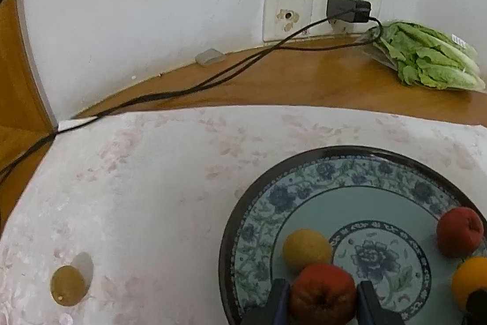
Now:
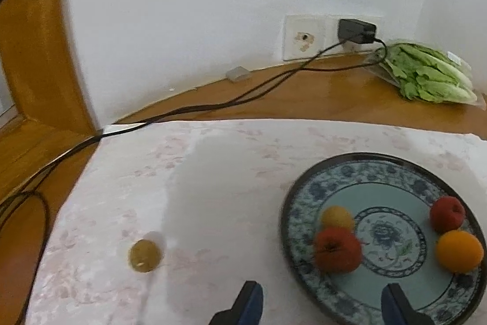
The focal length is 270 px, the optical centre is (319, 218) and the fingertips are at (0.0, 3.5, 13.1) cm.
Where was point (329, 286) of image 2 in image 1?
out of view
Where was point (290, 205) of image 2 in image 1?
[241, 220]
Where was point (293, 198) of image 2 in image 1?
[246, 210]
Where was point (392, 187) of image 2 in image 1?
[386, 192]
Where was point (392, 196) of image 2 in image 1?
[386, 204]
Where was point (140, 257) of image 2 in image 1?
[60, 289]
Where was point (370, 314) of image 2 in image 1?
out of view
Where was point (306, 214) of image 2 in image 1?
[263, 234]
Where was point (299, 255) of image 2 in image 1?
[245, 297]
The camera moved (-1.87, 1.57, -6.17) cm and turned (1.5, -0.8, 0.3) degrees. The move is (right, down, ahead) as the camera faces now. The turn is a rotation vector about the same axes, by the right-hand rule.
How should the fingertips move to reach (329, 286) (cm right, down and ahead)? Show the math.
Match in image 1: out of view, so can't triangulate
Depth ~ 17.8 cm
Right of the camera = (x - centre x) * depth / focal length = (329 - 319) * 17.8 / 270 = 0.7 cm
Down from the camera = (y - centre y) * depth / focal length = (286 - 218) * 17.8 / 270 = 4.5 cm
From the fingertips = (right, down, depth) - fingertips = (0.7, 4.5, 17.8) - (0.0, 3.5, 13.1) = (0.7, 1.0, 4.7) cm
Would closing now pinch that exact spot? no
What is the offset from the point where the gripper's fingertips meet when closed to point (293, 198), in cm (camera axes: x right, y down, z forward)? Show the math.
Match in image 1: (246, 210)
Lens distortion: small
Without the rotation = (246, 210) rotated by (-1.5, 0.8, -0.3) degrees = (250, 217)
Disparity in x = 250 - 293 = -43 px
Pixels from centre = 250 - 319 = -69 px
Depth = (focal length * move right - pixels from centre * move ahead) / disparity = (270 * (-1.87) - (-69) * (-6.17)) / (-43) = (-504.9 - 425.73) / (-43) = -930.63 / (-43) = 21.6 cm
Right of the camera = (x - centre x) * depth / focal length = (293 - 319) * 21.6 / 270 = -2.1 cm
Down from the camera = (y - centre y) * depth / focal length = (198 - 218) * 21.6 / 270 = -1.6 cm
From the fingertips = (right, down, depth) - fingertips = (-2.1, -1.6, 21.6) - (0.0, 3.5, 13.1) = (-2.1, -5.1, 8.5) cm
Would closing now pinch that exact spot? no
